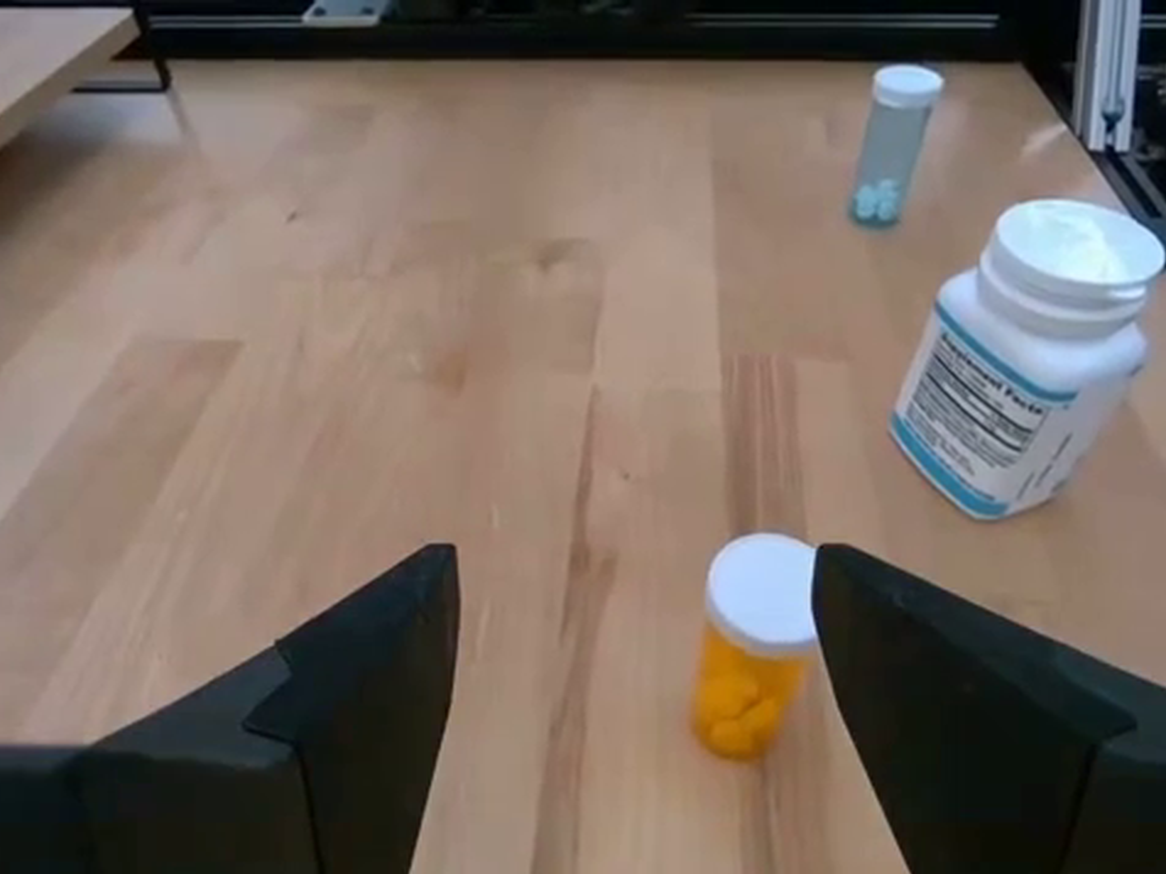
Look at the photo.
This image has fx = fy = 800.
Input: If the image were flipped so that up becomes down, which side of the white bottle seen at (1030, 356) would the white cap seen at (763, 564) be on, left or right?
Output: left
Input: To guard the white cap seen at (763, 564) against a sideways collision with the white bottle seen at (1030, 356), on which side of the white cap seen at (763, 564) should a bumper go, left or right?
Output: right
